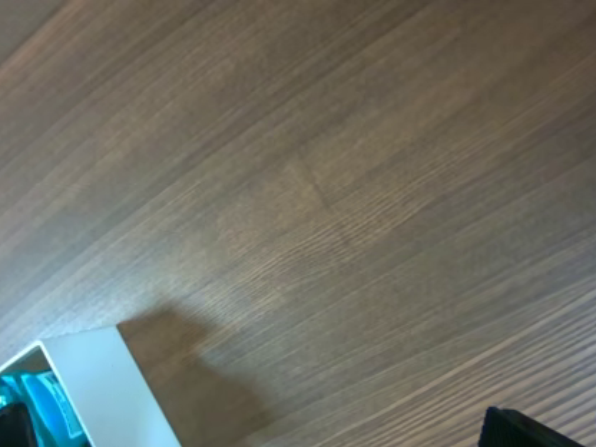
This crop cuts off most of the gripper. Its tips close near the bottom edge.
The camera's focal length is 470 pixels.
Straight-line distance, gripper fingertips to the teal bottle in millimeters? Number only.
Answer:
316
